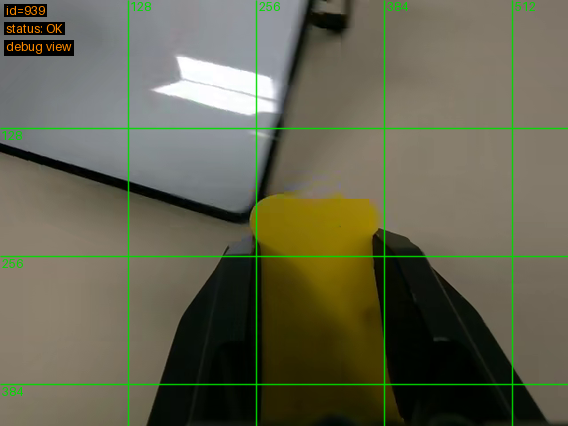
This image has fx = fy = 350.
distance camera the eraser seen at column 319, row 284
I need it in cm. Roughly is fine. 9 centimetres
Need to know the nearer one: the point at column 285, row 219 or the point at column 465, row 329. The point at column 465, row 329
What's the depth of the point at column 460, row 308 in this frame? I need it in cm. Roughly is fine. 7 centimetres
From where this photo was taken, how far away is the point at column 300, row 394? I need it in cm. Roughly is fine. 8 centimetres
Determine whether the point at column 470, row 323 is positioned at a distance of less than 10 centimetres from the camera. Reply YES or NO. YES
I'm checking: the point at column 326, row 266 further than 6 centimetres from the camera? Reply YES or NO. YES
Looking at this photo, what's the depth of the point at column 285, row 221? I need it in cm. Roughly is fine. 9 centimetres
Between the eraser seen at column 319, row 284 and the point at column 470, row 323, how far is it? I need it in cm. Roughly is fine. 3 centimetres
